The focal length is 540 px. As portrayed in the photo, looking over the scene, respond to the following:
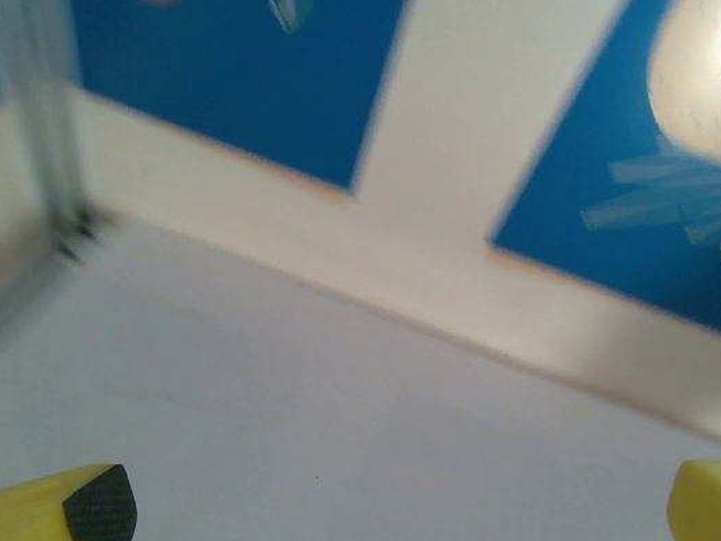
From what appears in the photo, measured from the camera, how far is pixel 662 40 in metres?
0.330

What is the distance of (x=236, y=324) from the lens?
510mm

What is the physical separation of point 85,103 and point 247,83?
0.529ft

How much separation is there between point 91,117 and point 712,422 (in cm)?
67.9

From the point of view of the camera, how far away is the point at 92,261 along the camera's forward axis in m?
0.520

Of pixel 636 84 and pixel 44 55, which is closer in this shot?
pixel 636 84

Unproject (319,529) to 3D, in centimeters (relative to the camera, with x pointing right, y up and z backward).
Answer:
(-3.1, -19.5, -40.0)

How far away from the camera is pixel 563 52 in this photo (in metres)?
0.352

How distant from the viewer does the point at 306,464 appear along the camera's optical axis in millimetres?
433

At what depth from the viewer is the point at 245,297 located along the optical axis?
0.534 m

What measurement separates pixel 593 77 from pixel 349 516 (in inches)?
14.35

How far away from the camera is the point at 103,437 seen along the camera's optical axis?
0.412 metres

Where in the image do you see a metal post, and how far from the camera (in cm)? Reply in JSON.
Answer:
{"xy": [33, 99], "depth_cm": 46.5}

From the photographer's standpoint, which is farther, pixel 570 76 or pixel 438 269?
pixel 438 269

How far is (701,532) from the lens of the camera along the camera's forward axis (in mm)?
81

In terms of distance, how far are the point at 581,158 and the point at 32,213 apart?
1.628 ft

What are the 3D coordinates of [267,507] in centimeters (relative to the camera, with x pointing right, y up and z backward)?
(-7.0, -17.8, -40.3)

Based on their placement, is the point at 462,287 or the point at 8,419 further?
the point at 462,287
